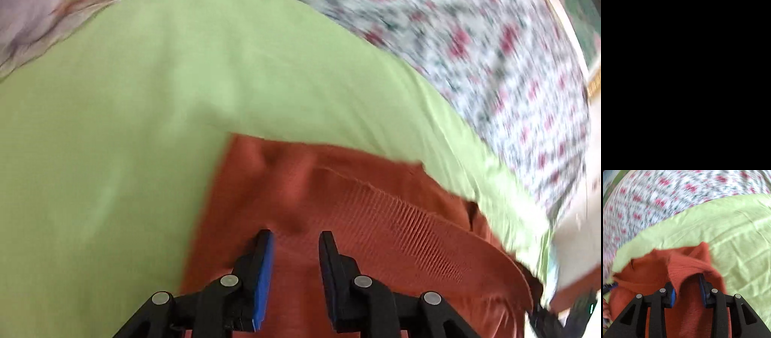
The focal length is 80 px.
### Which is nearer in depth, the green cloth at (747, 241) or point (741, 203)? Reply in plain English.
Checking the green cloth at (747, 241) against point (741, 203), the one with less depth is the green cloth at (747, 241).

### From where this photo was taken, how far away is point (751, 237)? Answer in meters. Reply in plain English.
In camera coordinates, point (751, 237) has a depth of 0.132 m.

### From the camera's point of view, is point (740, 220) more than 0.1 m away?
yes

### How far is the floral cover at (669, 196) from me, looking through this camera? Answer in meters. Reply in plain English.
The floral cover at (669, 196) is at a depth of 0.261 m.

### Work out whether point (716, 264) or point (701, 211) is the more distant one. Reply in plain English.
Of the pair point (716, 264) and point (701, 211), the one farther out is point (701, 211).

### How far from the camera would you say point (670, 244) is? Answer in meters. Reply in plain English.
From the viewpoint of this photo, point (670, 244) is 0.245 m away.

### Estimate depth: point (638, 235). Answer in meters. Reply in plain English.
From the look of it, point (638, 235) is 0.377 m from the camera.

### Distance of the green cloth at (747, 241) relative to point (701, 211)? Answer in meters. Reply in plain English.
The direct distance between point (701, 211) and the green cloth at (747, 241) works out to 0.188 m.

